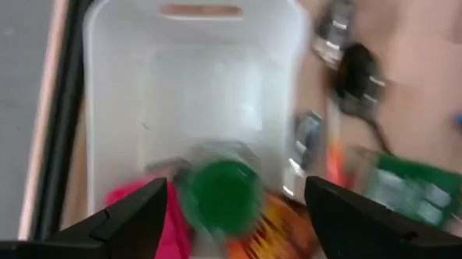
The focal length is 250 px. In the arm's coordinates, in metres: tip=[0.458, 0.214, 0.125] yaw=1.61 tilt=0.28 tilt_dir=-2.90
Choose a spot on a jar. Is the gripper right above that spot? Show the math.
Jar: at (221, 194)
Where the gripper would land: (235, 175)
Error right in the picture ≈ -0.007 m
Error up in the picture ≈ -0.011 m
Picture right, in the arm's axes = (cos(yaw), sin(yaw)) = (cos(1.61), sin(1.61)) = (-0.039, 0.999)
Picture up, in the arm's axes = (-sin(yaw), cos(yaw)) = (-0.999, -0.039)
Move = error right × picture right + error up × picture up = -0.007 × (-0.039, 0.999) + (-0.011) × (-0.999, -0.039) = (0.011, -0.007) m
Target = tip + move = (0.458, 0.214) + (0.011, -0.007) = (0.469, 0.207) m
Length of the move = √(0.011² + (-0.007)²) = 0.013 m
Lined up (within 0.02 m)? 0.013 < 0.02, so yes
